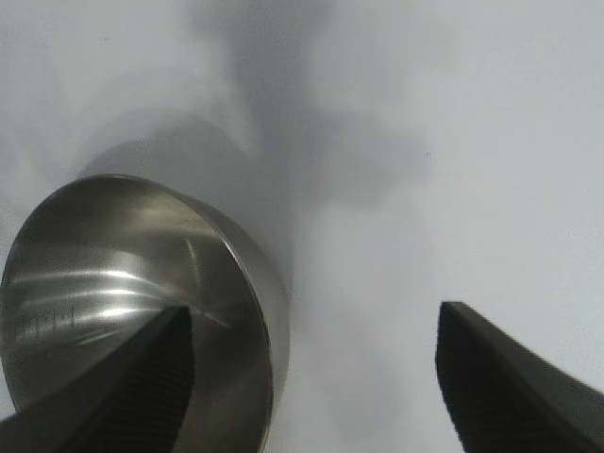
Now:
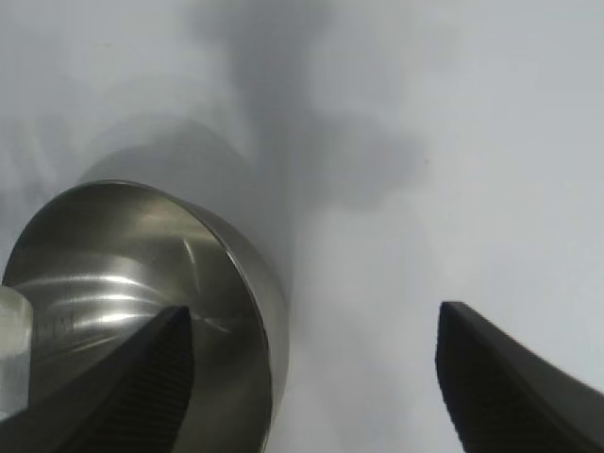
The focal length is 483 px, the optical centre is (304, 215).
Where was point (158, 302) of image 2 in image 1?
[158, 297]
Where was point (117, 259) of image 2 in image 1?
[117, 253]
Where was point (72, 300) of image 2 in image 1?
[72, 295]
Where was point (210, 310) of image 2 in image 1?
[211, 304]
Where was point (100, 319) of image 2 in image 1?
[101, 314]
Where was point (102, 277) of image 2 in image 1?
[102, 272]
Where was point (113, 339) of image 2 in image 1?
[114, 334]
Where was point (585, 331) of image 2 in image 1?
[586, 327]
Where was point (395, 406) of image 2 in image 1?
[396, 401]
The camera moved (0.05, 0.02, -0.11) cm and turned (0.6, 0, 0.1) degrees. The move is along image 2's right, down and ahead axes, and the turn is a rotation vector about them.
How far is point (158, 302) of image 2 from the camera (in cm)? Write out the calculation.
Match in image 1: (158, 297)
Lens distortion: small
With the camera's turn undone = (158, 297) rotated by (-0.6, 0, -0.1) degrees = (158, 302)
Disparity in x = 158 − 158 = 0 px, too small to triangulate
Depth ≈ 33.2 cm
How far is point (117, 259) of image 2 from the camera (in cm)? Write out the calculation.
Match in image 1: (117, 253)
Lens distortion: small
With the camera's turn undone = (117, 253) rotated by (-0.6, 0, -0.1) degrees = (117, 258)
Disparity in y = 258 − 259 = -1 px, too small to triangulate
Depth ≈ 32.1 cm
